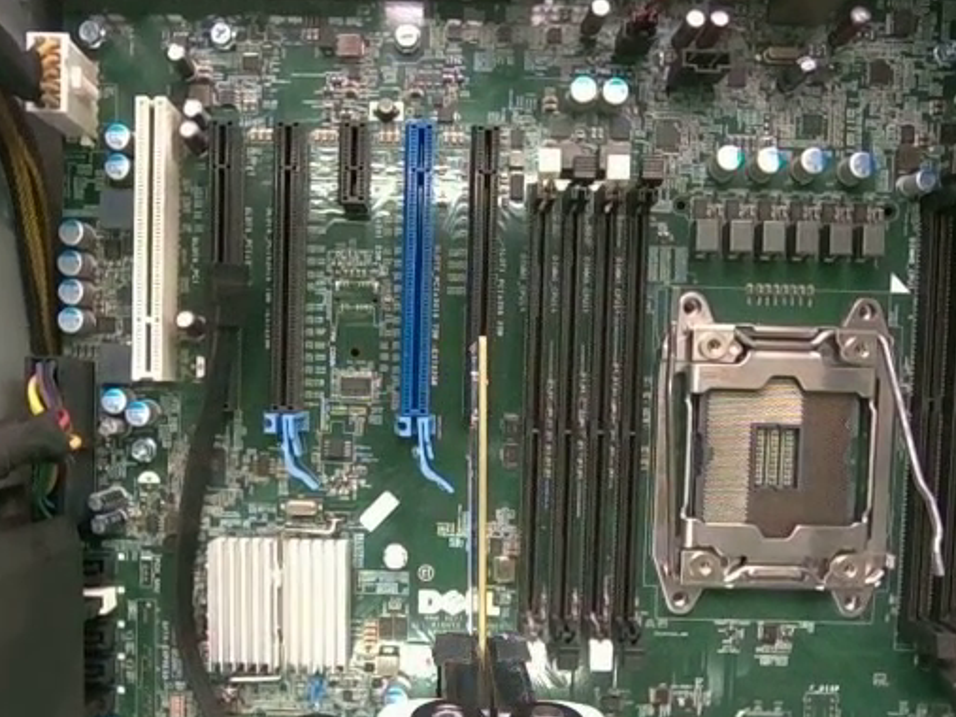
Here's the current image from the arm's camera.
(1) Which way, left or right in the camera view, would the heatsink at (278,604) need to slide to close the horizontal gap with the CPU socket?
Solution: right
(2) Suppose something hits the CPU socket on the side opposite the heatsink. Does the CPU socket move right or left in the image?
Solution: left
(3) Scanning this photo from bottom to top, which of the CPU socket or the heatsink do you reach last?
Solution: the CPU socket
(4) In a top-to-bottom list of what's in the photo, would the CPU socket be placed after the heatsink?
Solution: no
